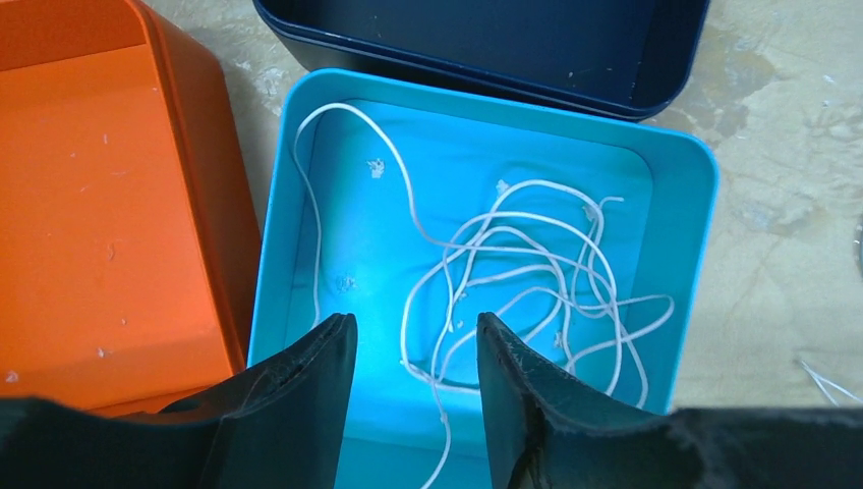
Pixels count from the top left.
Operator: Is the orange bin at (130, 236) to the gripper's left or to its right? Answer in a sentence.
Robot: Horizontally, the orange bin at (130, 236) is offset from the gripper to the left.
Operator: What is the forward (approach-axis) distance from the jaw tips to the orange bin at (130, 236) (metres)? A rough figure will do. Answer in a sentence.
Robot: Counting only the direction the gripper points, the orange bin at (130, 236) is ahead of the jaw tips by 0.08 m.
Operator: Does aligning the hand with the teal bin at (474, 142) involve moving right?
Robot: yes
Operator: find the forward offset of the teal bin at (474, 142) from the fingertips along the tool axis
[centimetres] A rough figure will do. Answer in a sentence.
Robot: The along-axis distance from the fingertips to the teal bin at (474, 142) works out to 12 cm.
